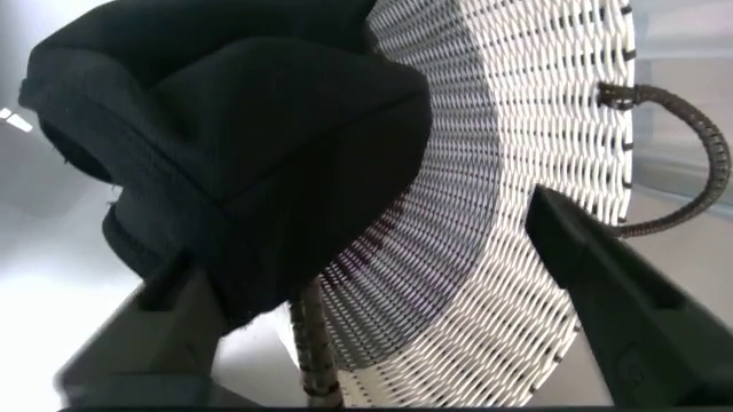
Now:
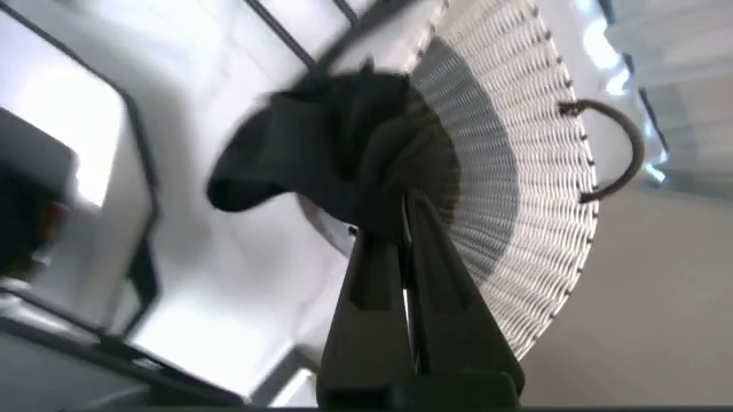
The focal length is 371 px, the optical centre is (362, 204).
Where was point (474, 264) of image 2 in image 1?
[426, 286]
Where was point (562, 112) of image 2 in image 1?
[602, 101]
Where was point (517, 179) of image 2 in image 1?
[499, 180]
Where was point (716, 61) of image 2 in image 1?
[702, 39]
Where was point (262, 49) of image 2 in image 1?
out of view
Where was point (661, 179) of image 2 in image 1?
hidden
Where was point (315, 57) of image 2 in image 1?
out of view
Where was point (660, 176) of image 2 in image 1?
hidden
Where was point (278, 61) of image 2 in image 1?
out of view
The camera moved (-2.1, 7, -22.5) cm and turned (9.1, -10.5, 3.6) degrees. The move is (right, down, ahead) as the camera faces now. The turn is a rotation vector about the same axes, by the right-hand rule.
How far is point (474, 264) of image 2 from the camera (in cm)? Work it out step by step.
Match in image 1: (426, 286)
Lens distortion: small
With the camera's turn undone = (426, 286) rotated by (-9.1, 10.5, -3.6) degrees = (512, 350)
Shift in y = 350 − 264 = 86 px
Pixels from centre = 350 − 204 = 146 px
Depth = (focal length × move down − pixels from centre × move ahead) / shift = (371 × 7 − 146 × (-22.5)) / 86 = (2597 − (-3285)) / 86 = 5882 / 86 = 68.4 cm
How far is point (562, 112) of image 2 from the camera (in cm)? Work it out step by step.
Match in image 1: (602, 101)
Lens distortion: small
With the camera's turn undone = (602, 101) rotated by (-9.1, 10.5, -3.6) degrees = (694, 133)
Shift in x = 694 − 562 = 132 px
Pixels from centre = 694 − 362 = 332 px
Depth = (focal length × move right − pixels from centre × move ahead) / shift = (371 × (-2.1) − 332 × (-22.5)) / 132 = (-779.1 − (-7470)) / 132 = 6690.9 / 132 = 50.7 cm
